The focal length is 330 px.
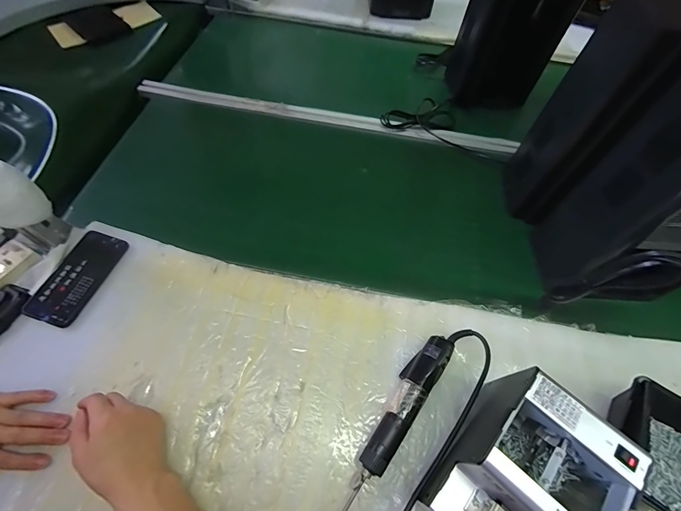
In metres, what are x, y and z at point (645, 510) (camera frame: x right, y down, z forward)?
(0.390, 0.325, 0.424)

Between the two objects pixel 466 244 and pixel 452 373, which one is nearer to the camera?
pixel 452 373

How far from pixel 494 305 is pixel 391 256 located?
0.616 ft

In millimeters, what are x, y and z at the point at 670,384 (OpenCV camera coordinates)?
(494, 193, 498)

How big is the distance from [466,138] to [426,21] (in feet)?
1.669

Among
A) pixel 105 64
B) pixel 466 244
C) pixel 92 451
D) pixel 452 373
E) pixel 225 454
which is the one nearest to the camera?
pixel 92 451

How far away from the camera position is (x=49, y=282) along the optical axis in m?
0.519

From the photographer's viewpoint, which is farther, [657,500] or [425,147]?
[425,147]

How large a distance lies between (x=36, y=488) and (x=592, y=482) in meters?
0.647

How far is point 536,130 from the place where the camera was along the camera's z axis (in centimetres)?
61.3

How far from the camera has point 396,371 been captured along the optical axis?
0.488 m

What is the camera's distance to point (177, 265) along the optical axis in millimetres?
551

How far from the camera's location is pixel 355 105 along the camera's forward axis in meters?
1.101

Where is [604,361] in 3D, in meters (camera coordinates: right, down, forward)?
(0.407, 0.164, 0.512)

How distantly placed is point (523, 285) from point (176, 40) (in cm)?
109.3

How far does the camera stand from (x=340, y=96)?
3.587 ft

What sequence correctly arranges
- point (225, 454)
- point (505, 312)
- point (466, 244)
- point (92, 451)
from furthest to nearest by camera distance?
point (466, 244), point (505, 312), point (225, 454), point (92, 451)

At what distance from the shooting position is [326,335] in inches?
19.96

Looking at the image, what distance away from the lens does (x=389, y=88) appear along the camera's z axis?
1.068 metres

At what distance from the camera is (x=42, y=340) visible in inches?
19.11

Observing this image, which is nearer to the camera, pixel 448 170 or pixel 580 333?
pixel 580 333

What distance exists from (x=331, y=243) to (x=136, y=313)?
33.1 cm

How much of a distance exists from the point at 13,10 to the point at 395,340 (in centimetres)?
139.8
